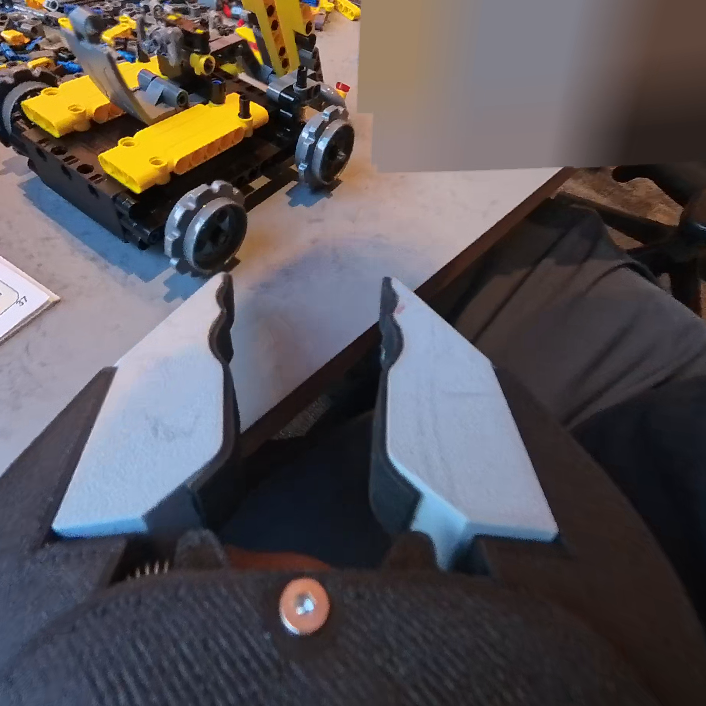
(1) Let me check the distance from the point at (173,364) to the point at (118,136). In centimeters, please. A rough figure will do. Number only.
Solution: 13
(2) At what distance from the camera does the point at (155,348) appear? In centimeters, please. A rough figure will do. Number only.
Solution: 9
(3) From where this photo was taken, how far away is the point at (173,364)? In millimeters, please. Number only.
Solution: 89
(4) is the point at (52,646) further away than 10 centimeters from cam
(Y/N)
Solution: N
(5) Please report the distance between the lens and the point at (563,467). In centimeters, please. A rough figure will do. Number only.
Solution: 8
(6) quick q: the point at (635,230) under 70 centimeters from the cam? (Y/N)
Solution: N
